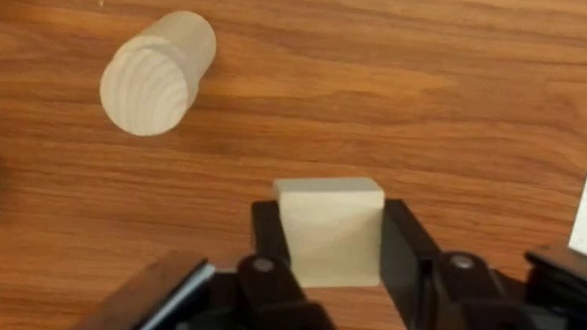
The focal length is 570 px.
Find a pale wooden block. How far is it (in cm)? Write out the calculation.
Pixel: (331, 207)
Endpoints: (329, 178), (330, 286)
Size in pixels = sqrt((330 - 329)^2 + (286 - 178)^2) = 108 px
Real size ≈ 3.2 cm
Distance = focal length * real size / size in pixels = 570 * 3.2 / 108 = 16.9 cm
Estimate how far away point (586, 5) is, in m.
0.259
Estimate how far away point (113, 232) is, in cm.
30.0
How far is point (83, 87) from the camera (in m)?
0.280
